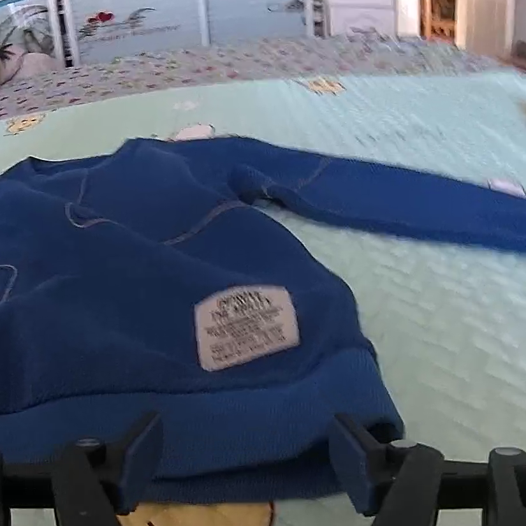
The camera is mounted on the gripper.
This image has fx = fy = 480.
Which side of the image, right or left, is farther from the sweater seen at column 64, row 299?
right
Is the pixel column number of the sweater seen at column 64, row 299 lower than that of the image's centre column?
yes
